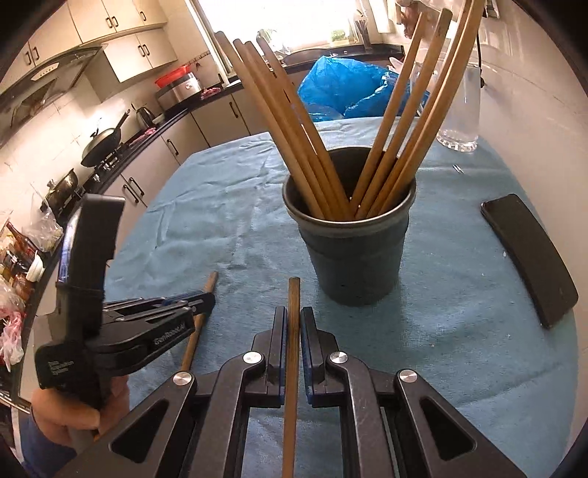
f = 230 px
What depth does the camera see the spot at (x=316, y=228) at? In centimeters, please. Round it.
~11 centimeters.
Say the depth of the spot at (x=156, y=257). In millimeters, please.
~303 millimeters.
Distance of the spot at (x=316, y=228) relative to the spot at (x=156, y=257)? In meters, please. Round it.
~0.29 meters.
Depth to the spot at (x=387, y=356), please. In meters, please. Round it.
~0.15 meters.
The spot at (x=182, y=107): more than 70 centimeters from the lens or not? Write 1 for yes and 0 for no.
1
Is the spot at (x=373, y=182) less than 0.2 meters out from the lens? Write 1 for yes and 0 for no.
1
